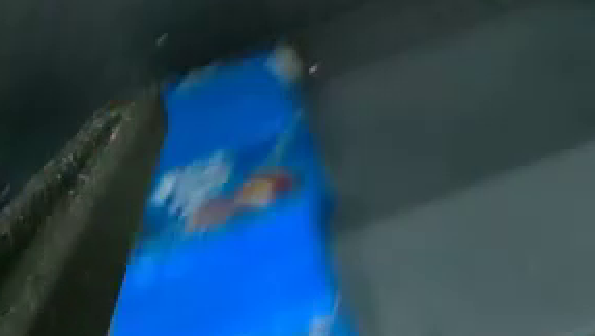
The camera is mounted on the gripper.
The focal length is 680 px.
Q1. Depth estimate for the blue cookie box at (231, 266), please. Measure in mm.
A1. ~318 millimeters

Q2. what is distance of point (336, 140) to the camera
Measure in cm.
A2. ~48.4 centimeters

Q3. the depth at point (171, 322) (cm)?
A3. ~31.0 centimeters

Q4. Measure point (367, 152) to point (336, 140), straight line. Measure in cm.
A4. ~2.9 centimeters

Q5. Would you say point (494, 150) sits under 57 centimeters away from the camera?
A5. yes

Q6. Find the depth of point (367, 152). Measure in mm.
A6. ~466 millimeters

